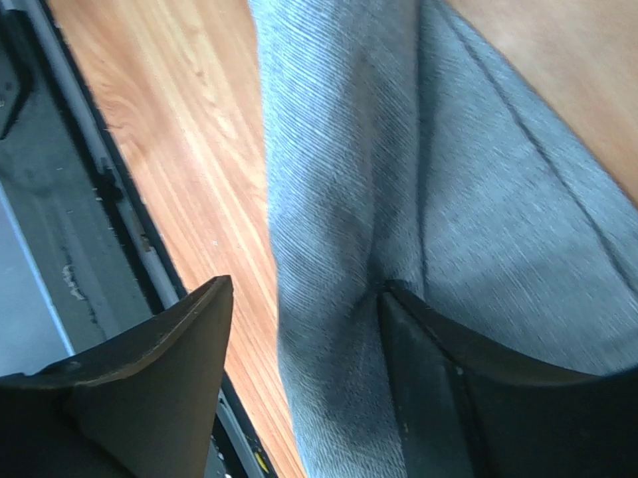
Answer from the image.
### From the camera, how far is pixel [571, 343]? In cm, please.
12.8

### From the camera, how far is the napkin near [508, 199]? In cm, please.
13.0

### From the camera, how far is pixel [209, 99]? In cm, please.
19.1

